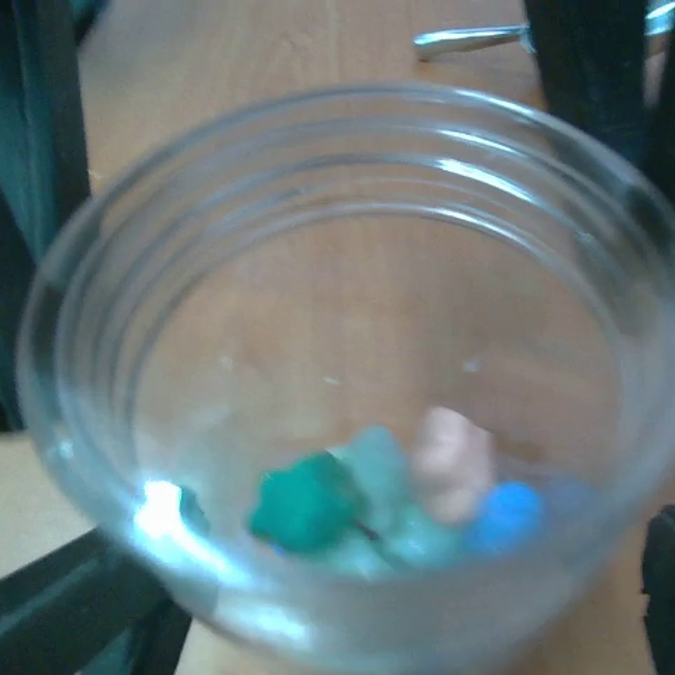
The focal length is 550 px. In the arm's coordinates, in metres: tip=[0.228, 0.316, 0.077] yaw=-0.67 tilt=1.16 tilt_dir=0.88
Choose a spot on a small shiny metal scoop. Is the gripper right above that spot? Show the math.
Small shiny metal scoop: pixel (438, 42)
Going straight down, the gripper lands at: (422, 556)
Offset right in the picture ≈ 0.005 m
Offset up in the picture ≈ 0.313 m
Picture right, in the arm's axes = (cos(yaw), sin(yaw)) = (cos(-0.67), sin(-0.67)) = (0.784, -0.621)
Picture up, in the arm's axes = (-sin(yaw), cos(yaw)) = (0.621, 0.784)
Move = offset right × picture right + offset up × picture up = 0.005 × (0.784, -0.621) + 0.313 × (0.621, 0.784) = (0.198, 0.242) m
Target = tip + move = (0.228, 0.316) + (0.198, 0.242) = (0.426, 0.558) m
Length of the move = √(0.198² + 0.242²) = 0.313 m
Lined up (within 0.02 m)? 0.313 ≥ 0.02, so no
